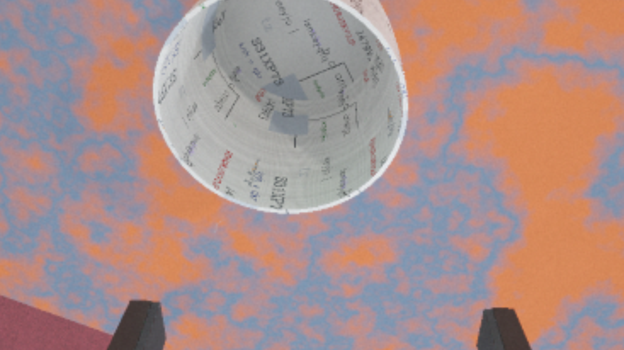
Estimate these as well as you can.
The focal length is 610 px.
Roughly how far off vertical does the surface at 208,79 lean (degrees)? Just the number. 7
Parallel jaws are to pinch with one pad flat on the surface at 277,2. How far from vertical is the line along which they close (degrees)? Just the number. 0
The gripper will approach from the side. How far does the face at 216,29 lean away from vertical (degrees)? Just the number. 11
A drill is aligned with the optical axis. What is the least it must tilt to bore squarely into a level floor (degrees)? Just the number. 33
